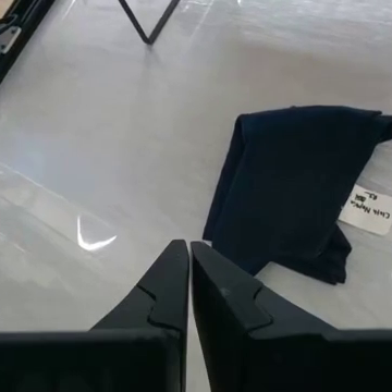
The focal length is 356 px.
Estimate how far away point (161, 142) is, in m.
0.418
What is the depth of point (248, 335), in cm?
6.0
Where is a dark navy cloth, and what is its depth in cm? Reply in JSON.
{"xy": [295, 185], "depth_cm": 30.3}
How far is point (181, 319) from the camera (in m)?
0.062
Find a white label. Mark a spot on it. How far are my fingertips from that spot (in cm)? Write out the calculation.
Where the fingertips would meet: at (196, 256), depth ≈ 10.9 cm
White label: at (371, 210), depth ≈ 30.4 cm
Ahead = object depth − fingertip depth = 30.4 − 10.9 = 19.5 cm
Right of the fingertips ≈ 17.0 cm
Down from the fingertips ≈ -0.6 cm
Total distance = √(ahead² + right² + down²) = √(19.5² + 17.0² + (-0.6)²) = 25.9 cm
